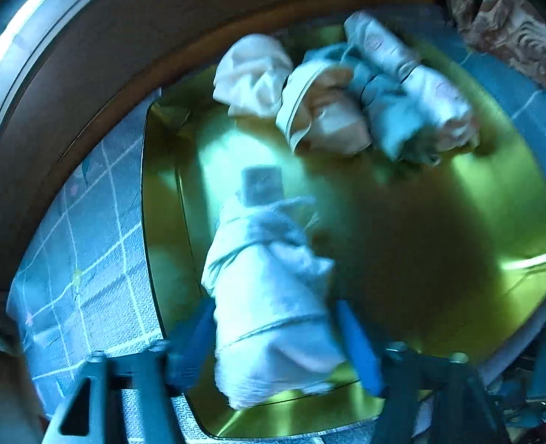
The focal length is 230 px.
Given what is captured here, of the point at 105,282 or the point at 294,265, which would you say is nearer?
the point at 294,265

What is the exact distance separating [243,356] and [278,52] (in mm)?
199

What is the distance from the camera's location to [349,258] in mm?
145

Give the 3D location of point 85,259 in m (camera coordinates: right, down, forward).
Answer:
(-0.226, 0.040, 0.203)

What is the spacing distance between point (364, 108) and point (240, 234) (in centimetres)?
11.6

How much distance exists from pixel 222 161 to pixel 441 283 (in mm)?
198

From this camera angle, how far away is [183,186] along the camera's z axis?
0.195 meters

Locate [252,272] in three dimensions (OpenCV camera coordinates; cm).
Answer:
(-0.8, 2.0, 9.2)

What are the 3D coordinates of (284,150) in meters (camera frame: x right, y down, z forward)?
(0.009, -0.058, 0.178)

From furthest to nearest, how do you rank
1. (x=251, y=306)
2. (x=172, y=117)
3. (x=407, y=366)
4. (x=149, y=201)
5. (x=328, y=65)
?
(x=172, y=117) → (x=149, y=201) → (x=328, y=65) → (x=251, y=306) → (x=407, y=366)

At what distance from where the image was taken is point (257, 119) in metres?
0.194

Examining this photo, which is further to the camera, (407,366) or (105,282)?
(105,282)

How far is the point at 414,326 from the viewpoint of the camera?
12.0cm

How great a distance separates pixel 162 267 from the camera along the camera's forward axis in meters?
0.137

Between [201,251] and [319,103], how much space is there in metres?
0.136

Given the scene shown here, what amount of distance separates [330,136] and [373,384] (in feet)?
0.444

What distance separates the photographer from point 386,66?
0.428 ft

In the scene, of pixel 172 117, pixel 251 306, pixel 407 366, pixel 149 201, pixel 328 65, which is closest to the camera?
pixel 407 366

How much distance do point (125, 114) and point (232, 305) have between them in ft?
1.019

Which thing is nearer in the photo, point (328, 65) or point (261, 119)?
point (328, 65)

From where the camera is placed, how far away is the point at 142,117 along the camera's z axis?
23.4 cm

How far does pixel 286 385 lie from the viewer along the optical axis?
74mm

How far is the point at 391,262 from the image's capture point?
0.137 meters
